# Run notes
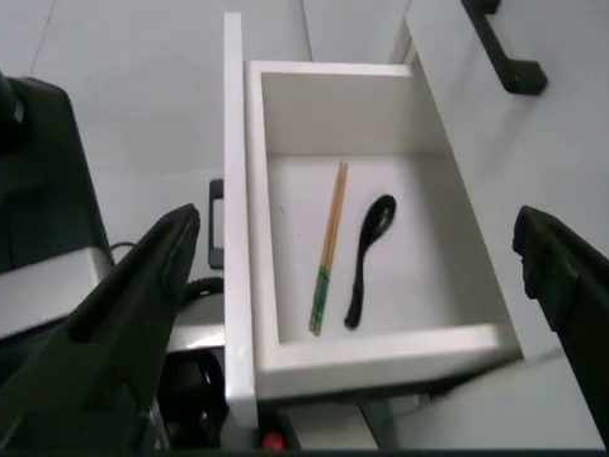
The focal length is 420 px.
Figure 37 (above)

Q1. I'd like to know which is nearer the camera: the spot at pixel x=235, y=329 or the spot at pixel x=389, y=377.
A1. spot at pixel x=235, y=329

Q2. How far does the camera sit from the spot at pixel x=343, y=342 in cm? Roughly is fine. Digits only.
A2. 30

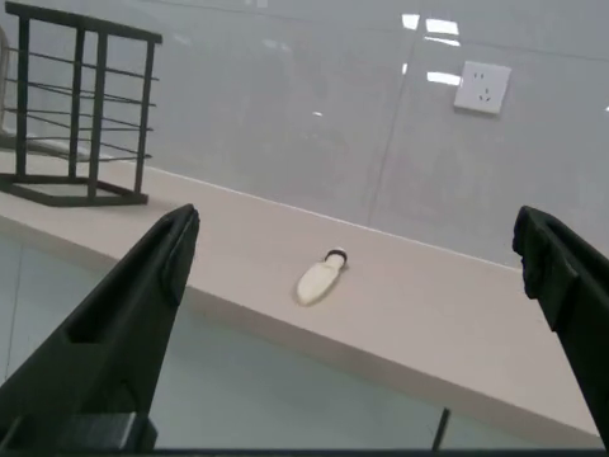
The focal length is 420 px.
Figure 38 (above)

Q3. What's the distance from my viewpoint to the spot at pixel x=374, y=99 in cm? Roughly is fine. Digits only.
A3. 88

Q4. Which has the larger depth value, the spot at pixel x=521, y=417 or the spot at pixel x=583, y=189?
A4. spot at pixel x=583, y=189

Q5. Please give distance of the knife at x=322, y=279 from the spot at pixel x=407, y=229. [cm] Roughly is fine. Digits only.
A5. 56

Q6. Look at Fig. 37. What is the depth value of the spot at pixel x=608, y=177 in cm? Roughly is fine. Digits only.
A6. 20

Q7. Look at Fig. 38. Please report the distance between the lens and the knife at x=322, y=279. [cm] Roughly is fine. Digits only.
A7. 35

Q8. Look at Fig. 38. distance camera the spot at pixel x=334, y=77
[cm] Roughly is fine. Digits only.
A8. 90

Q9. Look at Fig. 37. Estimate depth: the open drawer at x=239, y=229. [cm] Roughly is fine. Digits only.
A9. 30

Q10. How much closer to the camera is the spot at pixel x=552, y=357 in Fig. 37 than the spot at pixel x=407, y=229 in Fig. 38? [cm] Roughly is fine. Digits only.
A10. 63

